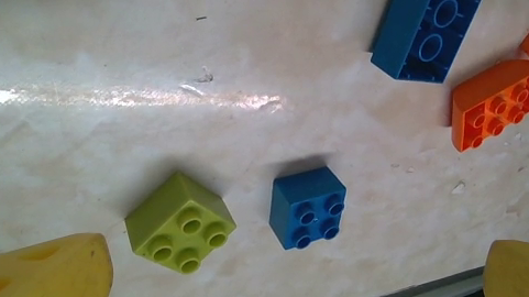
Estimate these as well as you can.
lateral correction for the lime green brick at [179, 221]: Left
the lime green brick at [179, 221] forward separation from fingertips along the gripper's pointing direction: 63 millimeters
jaw tips to the small blue brick at [307, 206] forward along the gripper's axis: 94 millimeters
the small blue brick at [307, 206] side-to-side offset relative to the gripper: Right: 4 millimeters
